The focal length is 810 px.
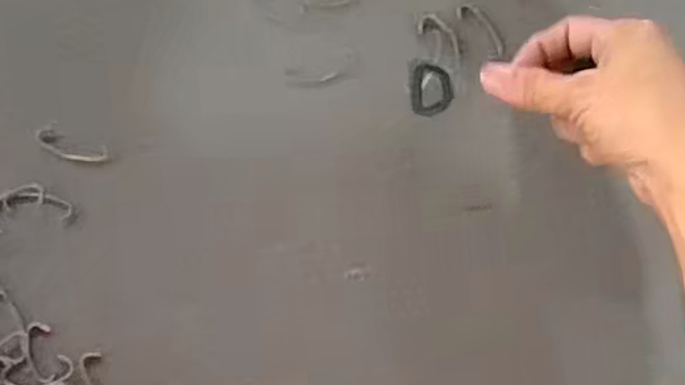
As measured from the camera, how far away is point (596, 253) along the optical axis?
0.441m

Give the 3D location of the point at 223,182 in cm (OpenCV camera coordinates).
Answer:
(-6.5, -0.5, 46.1)

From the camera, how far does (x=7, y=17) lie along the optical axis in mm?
480

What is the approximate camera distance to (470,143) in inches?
18.10

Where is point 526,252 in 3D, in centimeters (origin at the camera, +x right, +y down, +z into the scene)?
(10.5, 3.4, 45.2)

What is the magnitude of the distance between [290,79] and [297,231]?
88mm

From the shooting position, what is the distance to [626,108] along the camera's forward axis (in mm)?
324

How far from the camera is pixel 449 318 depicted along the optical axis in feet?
1.485

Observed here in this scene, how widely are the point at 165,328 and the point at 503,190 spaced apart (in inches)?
7.96

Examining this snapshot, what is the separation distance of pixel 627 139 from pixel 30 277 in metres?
0.319

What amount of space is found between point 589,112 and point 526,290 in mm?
143

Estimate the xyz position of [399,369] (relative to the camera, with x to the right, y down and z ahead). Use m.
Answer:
(0.032, 0.099, 0.447)

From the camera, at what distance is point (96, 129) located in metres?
0.470

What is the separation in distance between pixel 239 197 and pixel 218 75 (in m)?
0.072

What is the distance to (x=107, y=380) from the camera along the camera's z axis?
0.445m

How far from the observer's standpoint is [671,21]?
48.3 cm

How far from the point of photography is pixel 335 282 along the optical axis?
452mm

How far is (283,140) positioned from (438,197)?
0.304 feet
